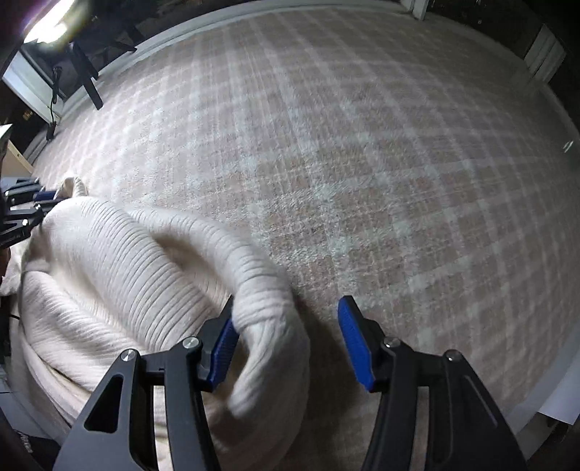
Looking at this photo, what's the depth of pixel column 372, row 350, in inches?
2.9
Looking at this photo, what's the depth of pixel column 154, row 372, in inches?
2.4
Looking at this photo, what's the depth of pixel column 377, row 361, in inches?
2.7
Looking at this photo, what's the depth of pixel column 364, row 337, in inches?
3.2
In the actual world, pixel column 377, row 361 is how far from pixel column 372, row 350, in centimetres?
0.5
